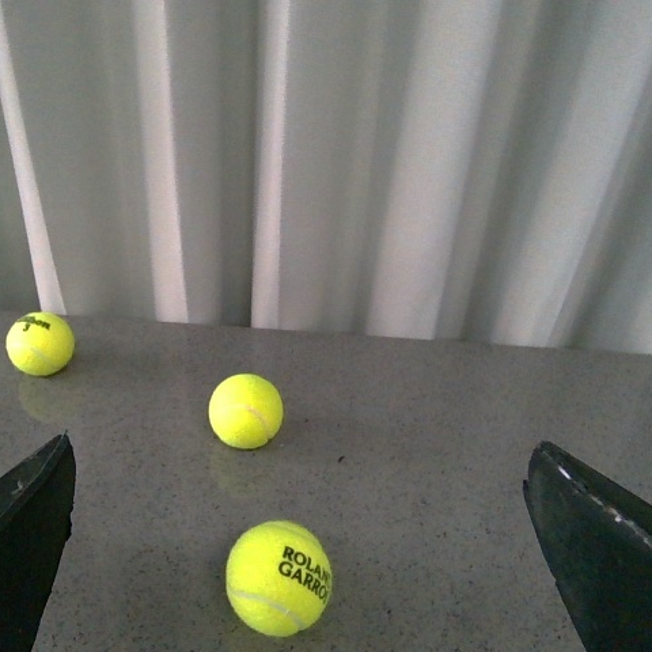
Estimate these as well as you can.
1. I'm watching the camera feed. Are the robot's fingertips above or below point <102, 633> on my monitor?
Above.
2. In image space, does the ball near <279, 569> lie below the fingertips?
Yes.
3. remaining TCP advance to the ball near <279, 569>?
131mm.
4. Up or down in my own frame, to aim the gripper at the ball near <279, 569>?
Down.
